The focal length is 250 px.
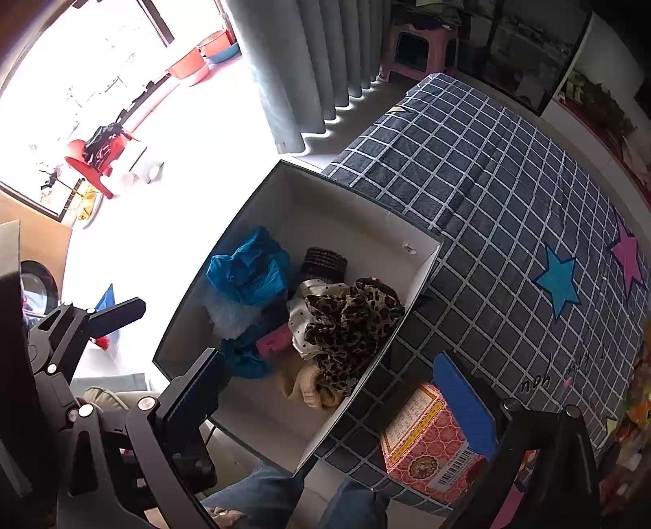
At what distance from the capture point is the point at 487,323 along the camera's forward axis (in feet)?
0.957

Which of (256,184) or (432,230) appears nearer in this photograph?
(432,230)

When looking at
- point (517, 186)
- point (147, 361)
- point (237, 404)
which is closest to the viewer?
point (237, 404)

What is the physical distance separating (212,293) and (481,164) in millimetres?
452

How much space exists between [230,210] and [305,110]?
1.756 feet

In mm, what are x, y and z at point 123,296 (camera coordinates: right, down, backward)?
(-1095, 100, -1013)

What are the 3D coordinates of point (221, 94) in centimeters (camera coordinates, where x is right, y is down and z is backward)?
(-71.1, -122.9, -123.3)

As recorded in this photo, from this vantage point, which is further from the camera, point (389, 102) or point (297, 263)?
point (389, 102)

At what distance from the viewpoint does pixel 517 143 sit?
33.5 cm

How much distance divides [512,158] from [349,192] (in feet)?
1.157

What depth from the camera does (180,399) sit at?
0.228 feet

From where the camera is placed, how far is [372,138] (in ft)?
1.218

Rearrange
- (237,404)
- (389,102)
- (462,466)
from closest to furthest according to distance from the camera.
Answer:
(462,466) → (237,404) → (389,102)

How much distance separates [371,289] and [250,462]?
997mm

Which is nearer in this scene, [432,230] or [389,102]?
[432,230]

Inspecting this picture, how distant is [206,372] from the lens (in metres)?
0.087

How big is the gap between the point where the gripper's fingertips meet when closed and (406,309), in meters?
0.124

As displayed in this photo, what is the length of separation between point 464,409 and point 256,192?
0.268 m

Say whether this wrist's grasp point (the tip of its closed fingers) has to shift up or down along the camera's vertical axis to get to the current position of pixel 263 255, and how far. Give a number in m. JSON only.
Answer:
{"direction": "up", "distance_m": 0.061}

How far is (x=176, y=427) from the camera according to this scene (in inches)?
2.42

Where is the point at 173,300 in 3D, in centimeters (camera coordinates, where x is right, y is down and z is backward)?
(-68.8, 9.9, -95.8)

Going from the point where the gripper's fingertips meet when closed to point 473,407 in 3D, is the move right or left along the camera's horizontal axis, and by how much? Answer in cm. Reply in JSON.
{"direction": "right", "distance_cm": 5.0}

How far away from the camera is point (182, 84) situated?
4.485ft

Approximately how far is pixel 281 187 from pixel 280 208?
3.5 centimetres

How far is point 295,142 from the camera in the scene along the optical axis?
948mm

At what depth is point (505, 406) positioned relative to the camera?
6.0 centimetres

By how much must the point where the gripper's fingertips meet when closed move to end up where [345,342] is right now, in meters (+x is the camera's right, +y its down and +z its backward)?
(0.015, 0.022, -0.094)
